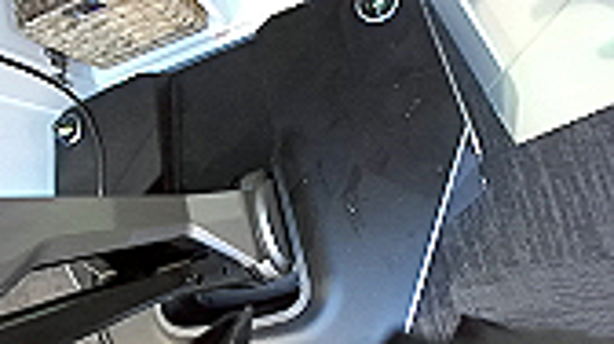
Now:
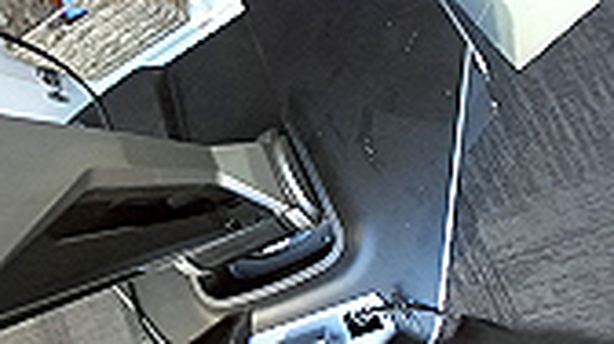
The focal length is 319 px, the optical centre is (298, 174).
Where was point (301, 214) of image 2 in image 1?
[270, 265]
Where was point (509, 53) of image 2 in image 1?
[510, 125]
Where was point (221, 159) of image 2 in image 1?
[195, 209]
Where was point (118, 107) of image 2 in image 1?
[117, 108]
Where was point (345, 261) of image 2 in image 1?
[308, 315]
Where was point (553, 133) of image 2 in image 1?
[540, 211]
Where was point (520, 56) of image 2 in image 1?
[520, 132]
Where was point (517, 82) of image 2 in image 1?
[513, 154]
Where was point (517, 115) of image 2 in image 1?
[508, 185]
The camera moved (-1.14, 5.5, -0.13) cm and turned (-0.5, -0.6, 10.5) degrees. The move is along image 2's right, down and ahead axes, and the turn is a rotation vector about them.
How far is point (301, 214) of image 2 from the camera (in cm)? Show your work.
Same point in image 1: (270, 265)
Lens distortion: small
With the camera's turn undone = (270, 265) rotated by (0.5, 0.6, -10.5) degrees = (290, 265)
Shift in y = 265 − 214 = 51 px
Pixels from centre = 265 − 174 = 91 px
Depth = (focal length × move down − pixels from centre × move ahead) ÷ shift = (319 × 5.5 − 91 × (-0.13)) ÷ 51 = (1754.5 − (-11.83)) ÷ 51 = 1766.33 ÷ 51 = 34.6 cm
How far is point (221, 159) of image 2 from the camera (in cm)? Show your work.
Same point in image 1: (195, 209)
Lens distortion: small
With the camera's turn undone = (195, 209) rotated by (0.5, 0.6, -10.5) degrees = (207, 224)
Shift in y = 224 − 159 = 65 px
Pixels from centre = 224 − 174 = 50 px
Depth = (focal length × move down − pixels from centre × move ahead) ÷ shift = (319 × 5.5 − 50 × (-0.13)) ÷ 65 = (1754.5 − (-6.5)) ÷ 65 = 1761 ÷ 65 = 27.1 cm
